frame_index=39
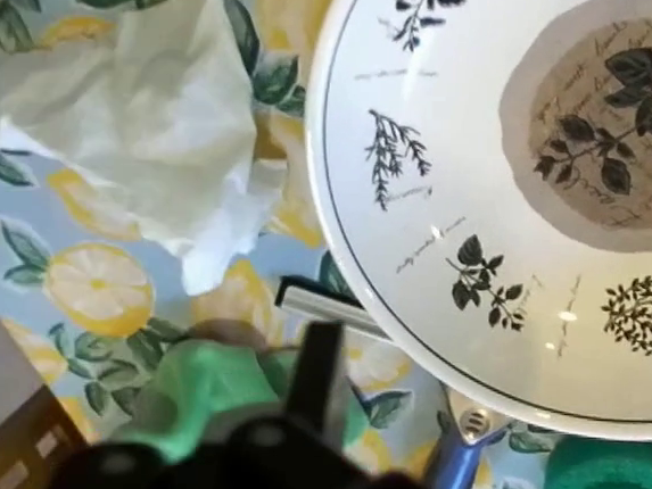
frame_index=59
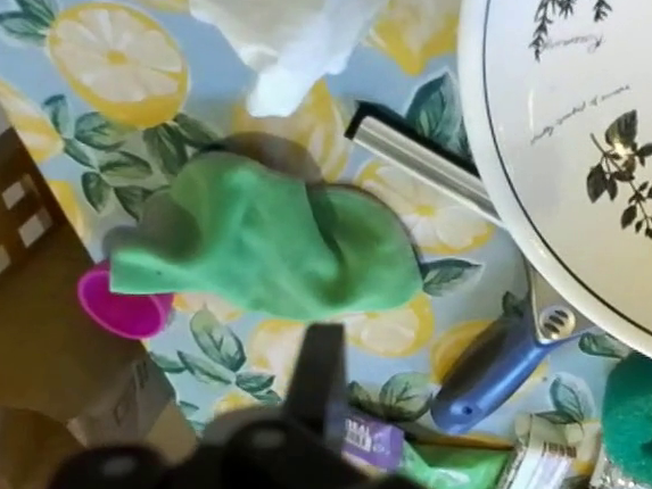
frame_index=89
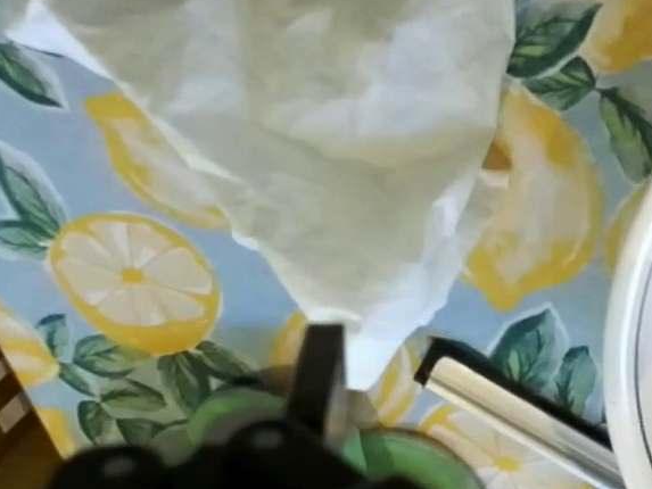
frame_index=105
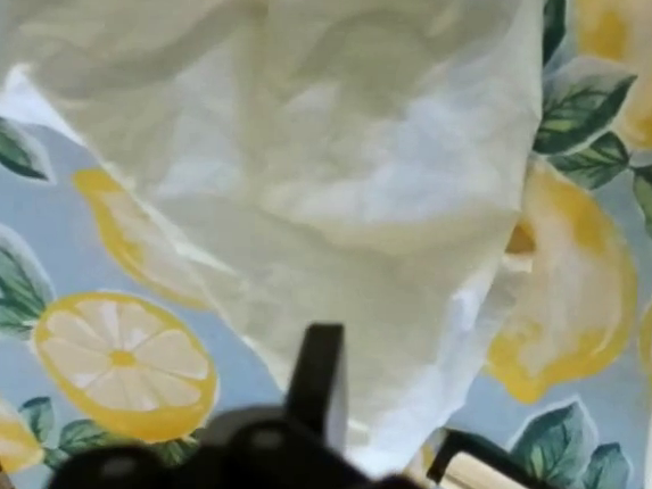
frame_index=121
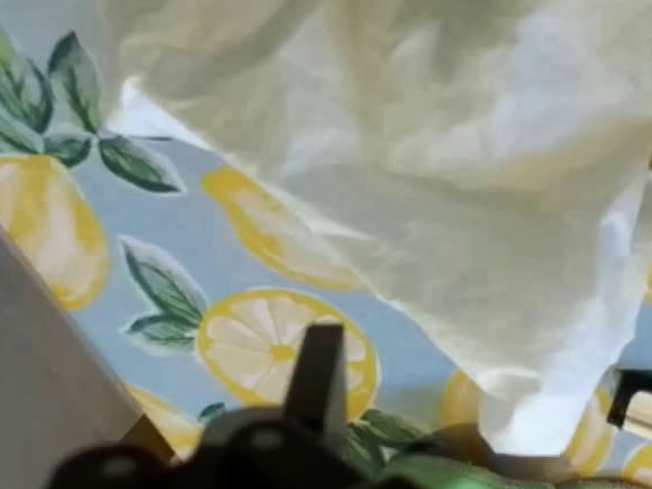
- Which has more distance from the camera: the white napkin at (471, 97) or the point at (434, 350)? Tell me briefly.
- The point at (434, 350) is further away.
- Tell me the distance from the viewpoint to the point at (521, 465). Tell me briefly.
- It's 0.331 meters away.
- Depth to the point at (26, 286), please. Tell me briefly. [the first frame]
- 0.615 meters from the camera.
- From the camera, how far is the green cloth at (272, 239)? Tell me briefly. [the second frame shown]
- Maybe 0.473 meters.
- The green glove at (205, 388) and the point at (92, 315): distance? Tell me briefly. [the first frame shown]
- That's roughly 0.101 meters.
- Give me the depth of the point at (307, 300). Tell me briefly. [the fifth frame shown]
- 0.324 meters.
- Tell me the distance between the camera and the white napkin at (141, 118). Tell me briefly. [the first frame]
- Somewhere near 0.478 meters.
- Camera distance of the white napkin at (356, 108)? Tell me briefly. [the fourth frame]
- Somewhere near 0.220 meters.
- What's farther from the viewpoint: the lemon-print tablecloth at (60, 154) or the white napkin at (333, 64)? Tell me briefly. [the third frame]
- The lemon-print tablecloth is deeper.
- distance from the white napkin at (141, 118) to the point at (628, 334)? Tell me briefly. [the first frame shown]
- Close to 0.305 meters.
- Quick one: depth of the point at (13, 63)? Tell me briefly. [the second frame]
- That's 0.490 meters.
